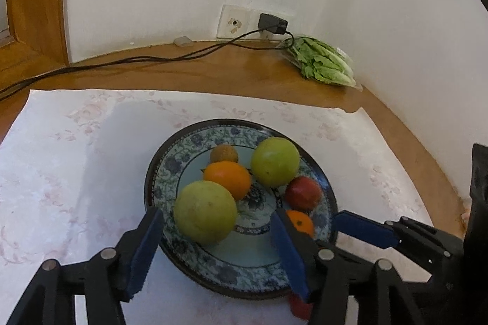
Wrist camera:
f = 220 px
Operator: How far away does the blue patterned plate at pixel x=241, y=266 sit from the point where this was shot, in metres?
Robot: approx. 0.141 m
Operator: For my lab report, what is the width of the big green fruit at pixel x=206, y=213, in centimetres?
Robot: approx. 4.1 cm
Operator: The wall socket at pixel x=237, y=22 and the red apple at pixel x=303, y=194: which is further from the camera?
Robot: the wall socket
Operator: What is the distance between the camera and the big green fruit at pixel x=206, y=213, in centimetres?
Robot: approx. 12.7 cm
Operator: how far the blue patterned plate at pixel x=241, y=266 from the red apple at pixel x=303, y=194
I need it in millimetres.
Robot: approx. 78 mm
